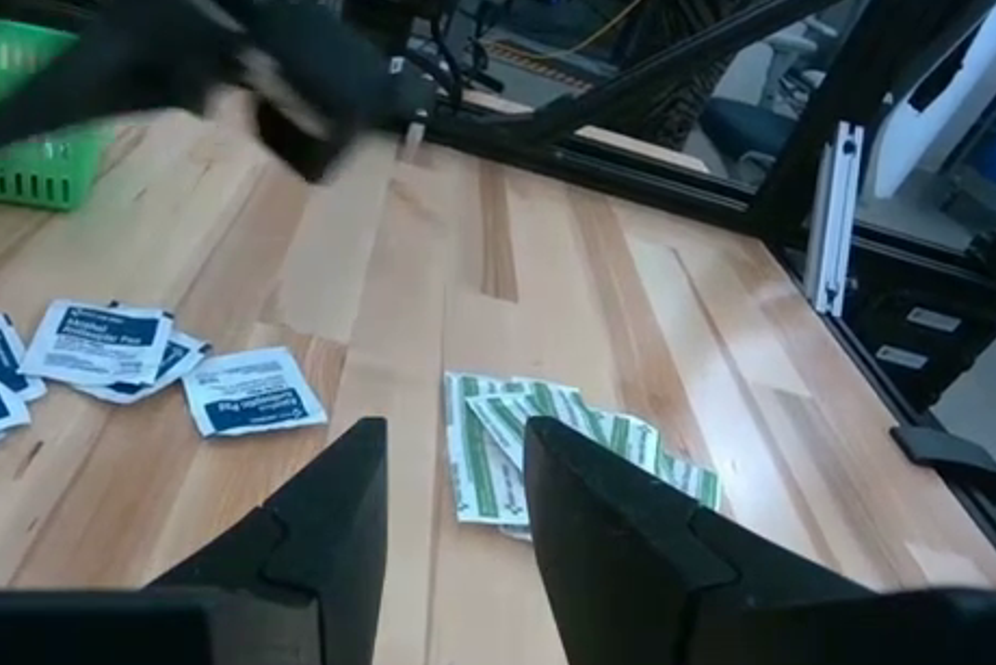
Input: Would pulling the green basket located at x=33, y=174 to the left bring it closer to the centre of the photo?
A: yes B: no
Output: B
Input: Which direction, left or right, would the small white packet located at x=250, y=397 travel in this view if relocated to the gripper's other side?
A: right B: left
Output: A
